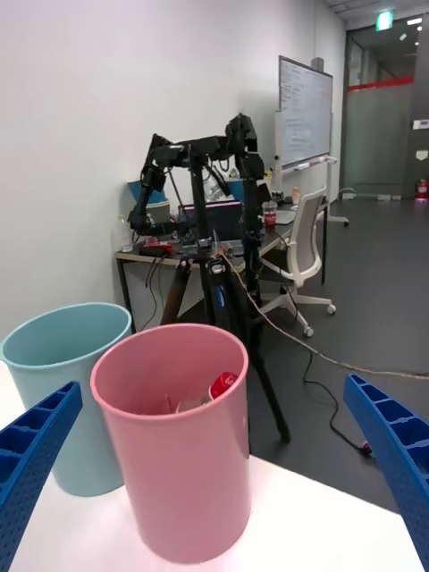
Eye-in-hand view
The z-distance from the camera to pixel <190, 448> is 0.317 m.
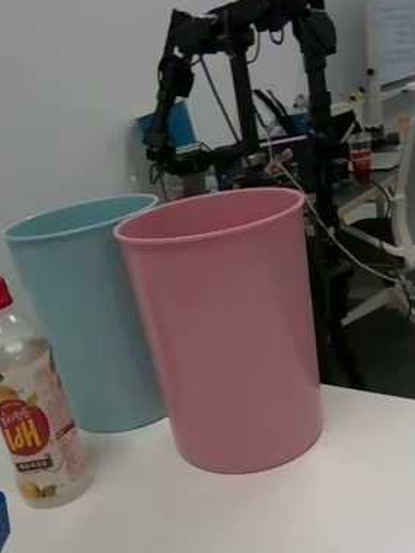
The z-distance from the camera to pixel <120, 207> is 0.675 m.
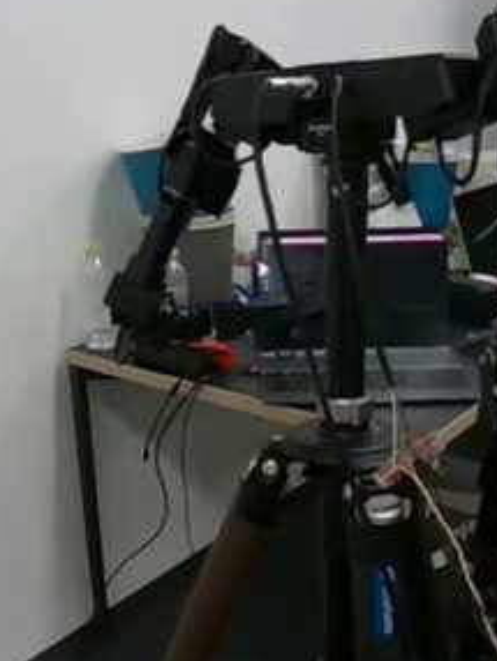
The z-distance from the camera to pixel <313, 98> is 0.675 m.
